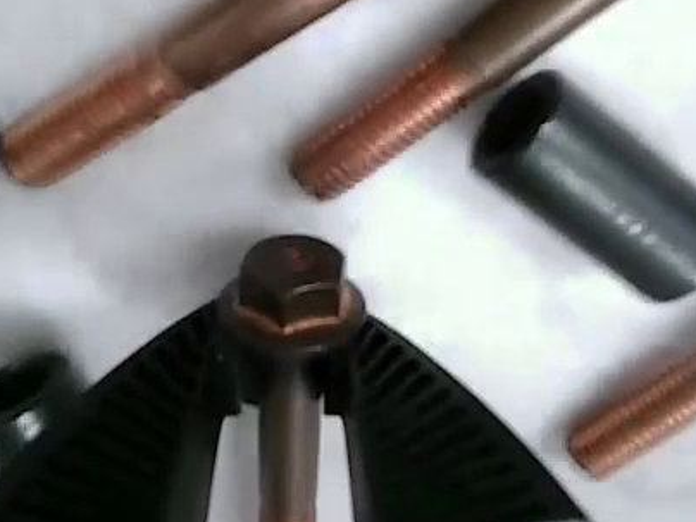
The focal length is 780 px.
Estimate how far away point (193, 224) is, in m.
0.126
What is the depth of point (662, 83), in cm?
11.7
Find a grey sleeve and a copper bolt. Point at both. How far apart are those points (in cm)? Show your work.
Grey sleeve: at (605, 190), depth ~ 10.6 cm
Copper bolt: at (288, 448), depth ~ 11.9 cm
Difference in the image plane ~ 5.9 cm
Depth difference = 11.9 - 10.6 = 1.3 cm
Total distance = sqrt(difference in the image plane**2 + depth difference**2) = sqrt(5.9**2 + 1.3**2) = 6.0 cm
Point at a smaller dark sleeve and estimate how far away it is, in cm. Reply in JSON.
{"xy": [19, 397], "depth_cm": 12.9}
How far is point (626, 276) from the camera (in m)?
0.115
